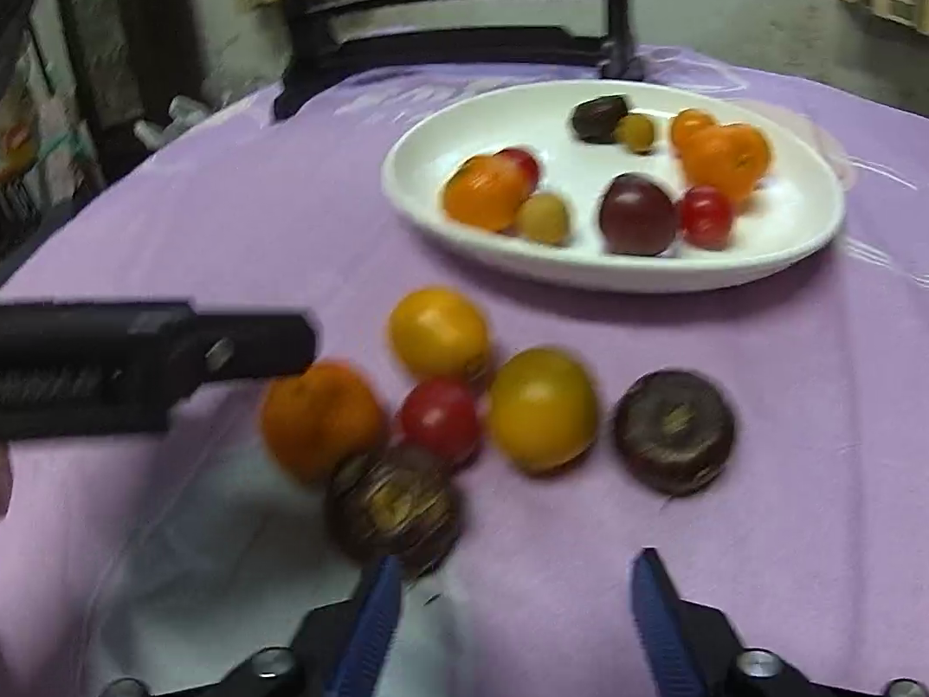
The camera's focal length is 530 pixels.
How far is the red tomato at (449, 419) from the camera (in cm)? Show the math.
Physical span ≈ 2.8 cm
Opposite edges: (407, 395), (480, 437)
Apparent span = √((480 − 407)² + (437 − 395)²) = 84 px
Depth = focal length × physical span ÷ apparent span = 530 × 2.8 ÷ 84 = 17.7 cm
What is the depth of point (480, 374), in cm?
19.0
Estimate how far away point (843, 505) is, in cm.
15.8
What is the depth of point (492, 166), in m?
0.233
